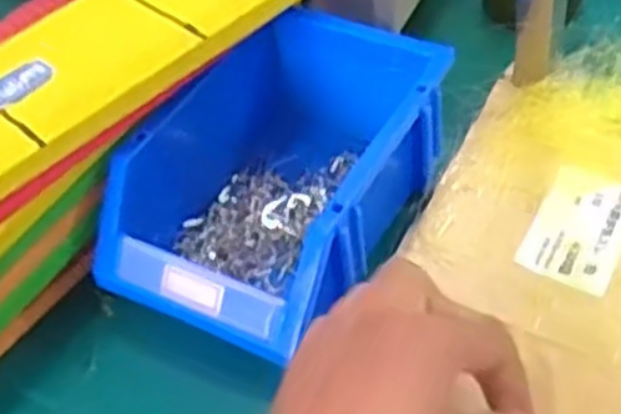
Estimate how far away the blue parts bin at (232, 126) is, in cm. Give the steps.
Edge pixels: (337, 18), (201, 331)
Real span ≈ 18.1 cm
Span in pixels = sqrt((337 - 201)^2 + (331 - 18)^2) = 341 px
Focal length ≈ 870 px
Depth = focal length * real span / span in pixels = 870 * 18.1 / 341 = 46.2 cm
